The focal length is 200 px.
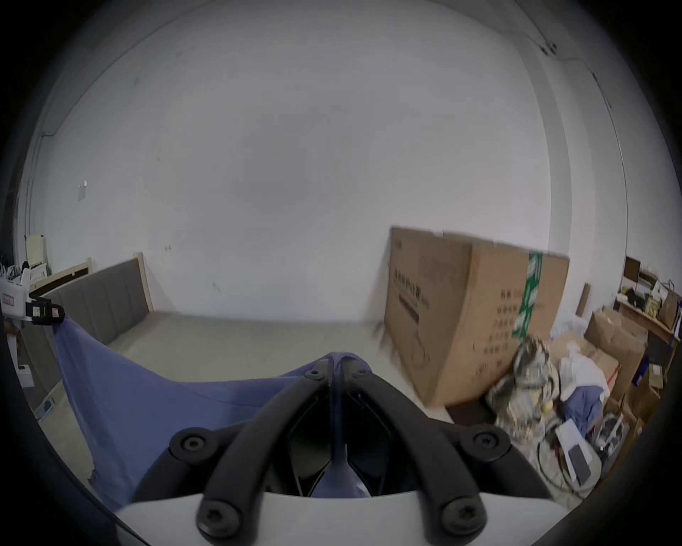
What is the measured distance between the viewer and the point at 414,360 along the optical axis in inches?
25.02

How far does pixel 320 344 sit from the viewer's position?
84.1 centimetres

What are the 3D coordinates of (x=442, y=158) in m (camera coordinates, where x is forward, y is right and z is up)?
(0.865, 0.530, 0.603)

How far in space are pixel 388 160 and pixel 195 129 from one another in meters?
1.064

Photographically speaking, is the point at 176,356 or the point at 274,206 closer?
the point at 176,356

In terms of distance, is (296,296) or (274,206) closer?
(274,206)

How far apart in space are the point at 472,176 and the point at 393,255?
67.0 centimetres

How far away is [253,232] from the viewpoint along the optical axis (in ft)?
3.005

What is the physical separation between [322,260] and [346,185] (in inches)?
14.96

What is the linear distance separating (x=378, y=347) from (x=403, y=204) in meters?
0.680

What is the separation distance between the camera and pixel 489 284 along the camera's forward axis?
0.395 meters

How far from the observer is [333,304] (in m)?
1.040

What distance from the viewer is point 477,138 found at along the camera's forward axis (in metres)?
0.827

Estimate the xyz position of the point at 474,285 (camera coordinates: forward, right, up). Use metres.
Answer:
(0.395, 0.302, -0.027)

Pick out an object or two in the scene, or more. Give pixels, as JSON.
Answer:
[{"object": "shirt", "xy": [147, 398]}]

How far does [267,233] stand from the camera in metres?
0.923

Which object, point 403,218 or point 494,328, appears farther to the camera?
point 403,218

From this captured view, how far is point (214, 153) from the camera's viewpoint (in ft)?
2.569
